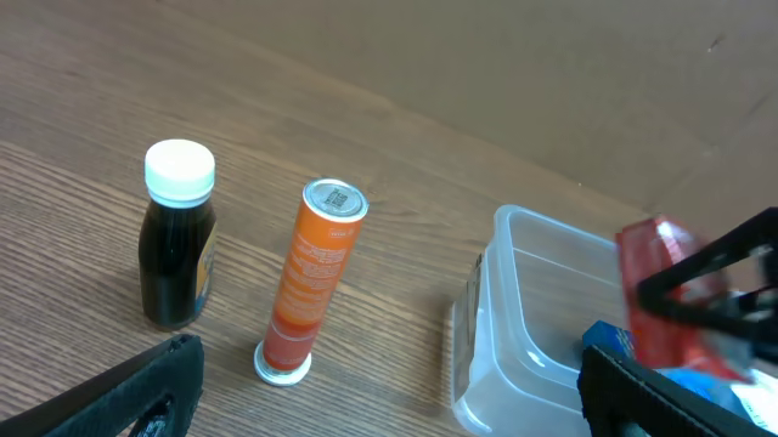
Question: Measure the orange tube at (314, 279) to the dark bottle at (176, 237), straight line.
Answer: ~0.073 m.

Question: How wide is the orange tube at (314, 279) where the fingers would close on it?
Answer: ~0.026 m.

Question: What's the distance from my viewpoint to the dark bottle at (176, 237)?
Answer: ~0.190 m.

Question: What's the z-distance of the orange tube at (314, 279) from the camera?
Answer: ~0.175 m.

